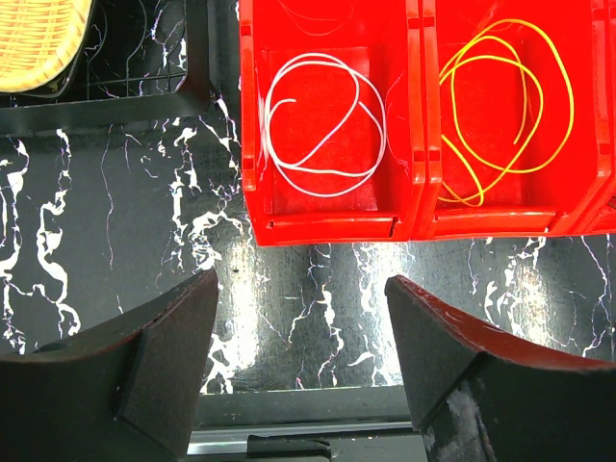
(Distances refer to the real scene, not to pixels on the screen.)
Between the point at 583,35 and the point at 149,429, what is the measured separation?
1.082 ft

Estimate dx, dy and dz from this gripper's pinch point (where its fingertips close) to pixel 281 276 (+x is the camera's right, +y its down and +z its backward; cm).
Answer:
(-2.2, 1.7, -17.6)

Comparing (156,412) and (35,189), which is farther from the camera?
(35,189)

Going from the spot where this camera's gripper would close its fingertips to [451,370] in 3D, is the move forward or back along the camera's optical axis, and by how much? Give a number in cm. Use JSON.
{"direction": "back", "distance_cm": 6.0}

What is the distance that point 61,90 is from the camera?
0.28 meters

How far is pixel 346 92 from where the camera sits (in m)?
0.32

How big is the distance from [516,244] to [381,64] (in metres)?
0.19

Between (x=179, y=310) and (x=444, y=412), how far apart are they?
0.240 feet

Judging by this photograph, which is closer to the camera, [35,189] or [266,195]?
[266,195]

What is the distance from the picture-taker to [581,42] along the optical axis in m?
0.25

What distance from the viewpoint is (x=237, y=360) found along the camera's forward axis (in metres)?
0.33

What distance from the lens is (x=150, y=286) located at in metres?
0.33

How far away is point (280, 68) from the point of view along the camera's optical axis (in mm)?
317

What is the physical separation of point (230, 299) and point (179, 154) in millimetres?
135

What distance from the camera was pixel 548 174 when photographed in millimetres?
291

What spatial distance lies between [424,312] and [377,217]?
6.69 inches

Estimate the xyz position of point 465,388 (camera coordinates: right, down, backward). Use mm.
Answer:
(34, 34, -82)

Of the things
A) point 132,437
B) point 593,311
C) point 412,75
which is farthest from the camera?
point 593,311

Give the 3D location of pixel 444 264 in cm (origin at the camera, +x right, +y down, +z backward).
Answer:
(11.6, 2.6, -32.2)

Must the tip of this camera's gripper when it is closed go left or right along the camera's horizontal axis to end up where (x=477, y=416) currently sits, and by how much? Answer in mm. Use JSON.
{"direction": "right", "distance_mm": 36}

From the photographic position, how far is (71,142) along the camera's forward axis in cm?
33.0

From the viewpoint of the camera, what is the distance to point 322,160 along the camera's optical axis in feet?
1.05

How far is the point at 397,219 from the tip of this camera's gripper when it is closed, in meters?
0.14

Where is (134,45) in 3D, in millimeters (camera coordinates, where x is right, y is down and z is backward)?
(-155, -168, -329)

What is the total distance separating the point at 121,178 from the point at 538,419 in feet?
1.14

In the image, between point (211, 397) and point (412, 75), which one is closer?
point (412, 75)

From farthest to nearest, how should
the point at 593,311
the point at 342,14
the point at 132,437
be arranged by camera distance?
the point at 593,311 > the point at 342,14 > the point at 132,437
